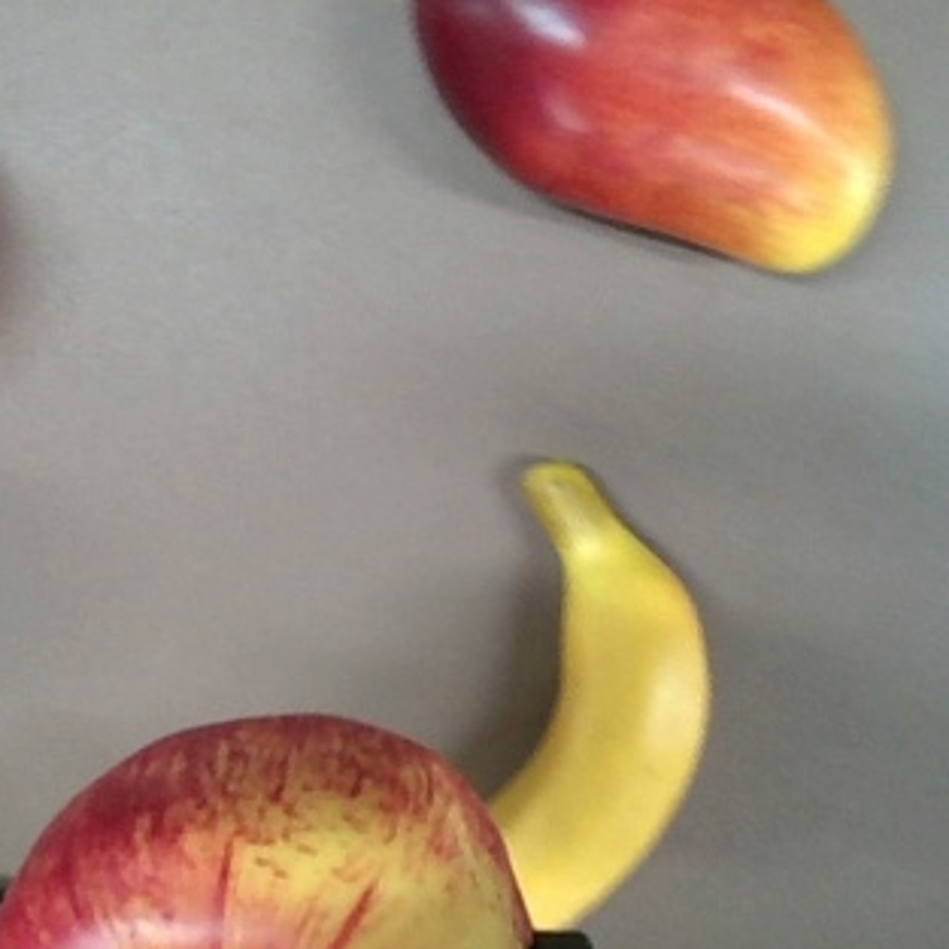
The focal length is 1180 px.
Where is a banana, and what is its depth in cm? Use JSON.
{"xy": [592, 798], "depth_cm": 31.1}
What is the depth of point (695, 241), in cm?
28.6
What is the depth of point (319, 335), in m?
0.328
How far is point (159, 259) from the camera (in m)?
0.327
